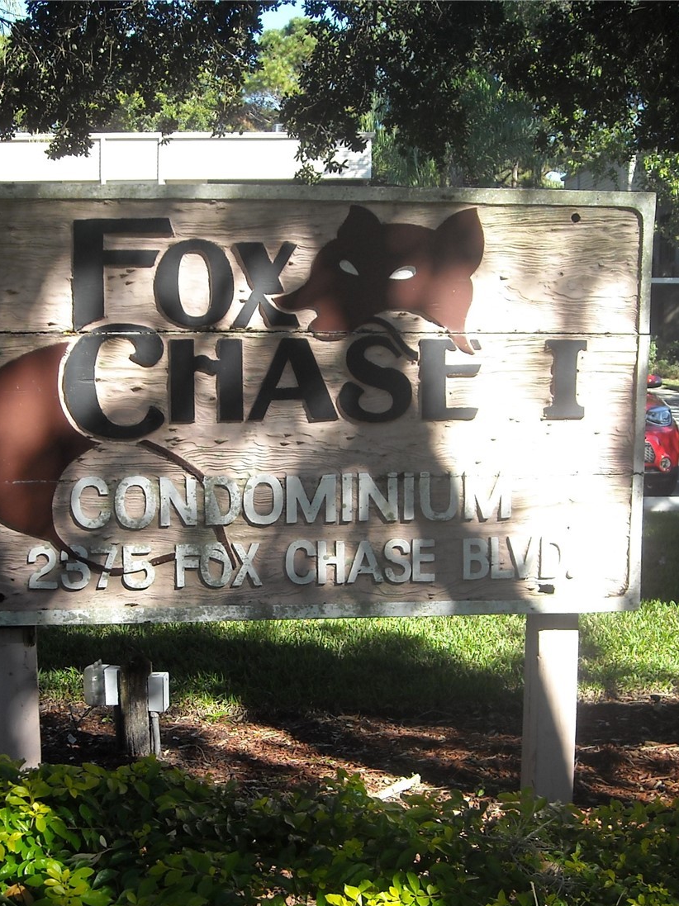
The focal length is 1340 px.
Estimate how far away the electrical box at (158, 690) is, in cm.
492.0
